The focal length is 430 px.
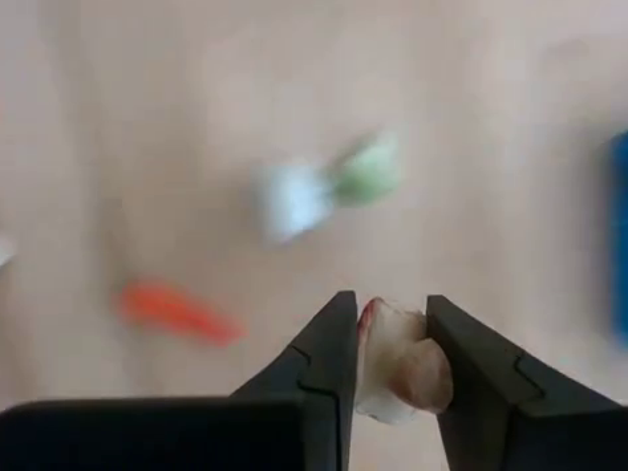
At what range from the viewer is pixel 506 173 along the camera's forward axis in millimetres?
225

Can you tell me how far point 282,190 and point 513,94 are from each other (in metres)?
0.14

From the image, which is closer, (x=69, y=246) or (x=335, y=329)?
(x=335, y=329)

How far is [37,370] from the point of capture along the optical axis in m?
0.20

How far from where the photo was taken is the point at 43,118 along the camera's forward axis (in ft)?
0.62

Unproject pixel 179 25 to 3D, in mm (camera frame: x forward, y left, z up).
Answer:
(194, 58, 92)

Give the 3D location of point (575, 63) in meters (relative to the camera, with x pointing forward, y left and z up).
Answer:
(0.225, -0.146, 0.097)

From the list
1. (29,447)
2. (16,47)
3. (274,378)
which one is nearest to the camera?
(29,447)

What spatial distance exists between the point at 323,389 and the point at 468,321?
4.0cm

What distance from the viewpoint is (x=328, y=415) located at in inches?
1.86

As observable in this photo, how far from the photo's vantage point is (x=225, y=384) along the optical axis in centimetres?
21.4

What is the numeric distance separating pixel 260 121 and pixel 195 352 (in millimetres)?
113

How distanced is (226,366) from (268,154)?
0.10 meters

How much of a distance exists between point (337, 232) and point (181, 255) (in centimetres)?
7.4

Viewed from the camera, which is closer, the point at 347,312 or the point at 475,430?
the point at 475,430

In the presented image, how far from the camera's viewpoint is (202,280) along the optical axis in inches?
8.15

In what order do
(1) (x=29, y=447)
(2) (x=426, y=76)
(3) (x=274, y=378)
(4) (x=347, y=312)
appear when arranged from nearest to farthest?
(1) (x=29, y=447) → (3) (x=274, y=378) → (4) (x=347, y=312) → (2) (x=426, y=76)

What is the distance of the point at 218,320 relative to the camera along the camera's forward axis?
0.689 feet

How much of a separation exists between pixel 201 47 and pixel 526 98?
0.550 feet

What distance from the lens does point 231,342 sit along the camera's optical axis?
212 millimetres

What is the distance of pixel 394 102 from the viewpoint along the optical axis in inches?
8.35

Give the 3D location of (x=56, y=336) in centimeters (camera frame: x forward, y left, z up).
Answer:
(20.0, 11.2, -4.4)

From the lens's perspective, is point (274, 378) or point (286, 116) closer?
point (274, 378)
